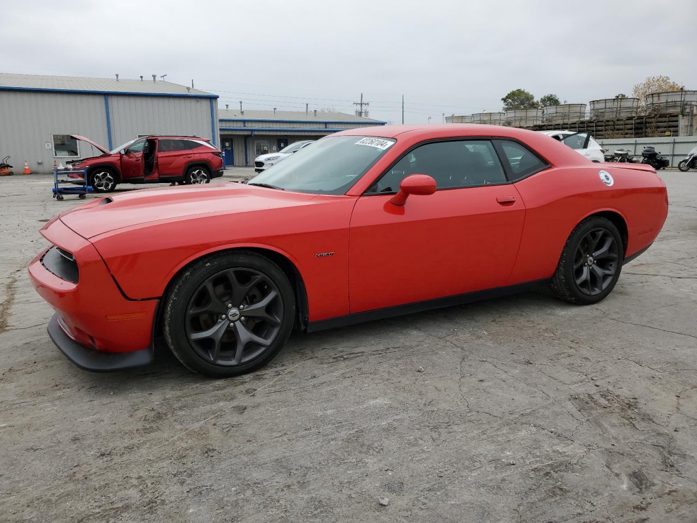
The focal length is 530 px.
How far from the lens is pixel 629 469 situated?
218cm

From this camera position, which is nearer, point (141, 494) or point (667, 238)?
point (141, 494)

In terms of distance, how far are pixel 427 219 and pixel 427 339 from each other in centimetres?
82

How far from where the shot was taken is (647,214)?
454cm

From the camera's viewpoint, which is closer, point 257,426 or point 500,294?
point 257,426

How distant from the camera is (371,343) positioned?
3.52 m

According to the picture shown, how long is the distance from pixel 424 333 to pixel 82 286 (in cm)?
217

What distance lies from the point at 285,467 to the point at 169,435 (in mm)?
604

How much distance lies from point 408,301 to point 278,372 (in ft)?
3.24

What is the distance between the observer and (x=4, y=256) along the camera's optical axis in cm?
624

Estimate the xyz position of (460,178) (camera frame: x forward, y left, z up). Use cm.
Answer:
(370, -78, 57)

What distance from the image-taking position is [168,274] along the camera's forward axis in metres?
2.72

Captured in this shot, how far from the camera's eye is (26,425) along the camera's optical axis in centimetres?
250

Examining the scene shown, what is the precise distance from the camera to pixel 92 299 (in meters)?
2.61

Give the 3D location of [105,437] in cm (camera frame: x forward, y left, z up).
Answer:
(241, 110, -80)

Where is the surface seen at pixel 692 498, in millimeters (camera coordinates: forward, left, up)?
(2006, -1300, -893)

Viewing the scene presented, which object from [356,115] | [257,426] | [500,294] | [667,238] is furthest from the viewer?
[356,115]

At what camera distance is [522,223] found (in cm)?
379

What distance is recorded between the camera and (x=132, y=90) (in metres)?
28.2

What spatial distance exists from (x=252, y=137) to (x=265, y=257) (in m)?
41.9

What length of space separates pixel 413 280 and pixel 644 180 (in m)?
2.47

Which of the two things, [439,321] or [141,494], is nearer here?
[141,494]

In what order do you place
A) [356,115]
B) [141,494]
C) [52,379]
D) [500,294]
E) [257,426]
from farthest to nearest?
1. [356,115]
2. [500,294]
3. [52,379]
4. [257,426]
5. [141,494]
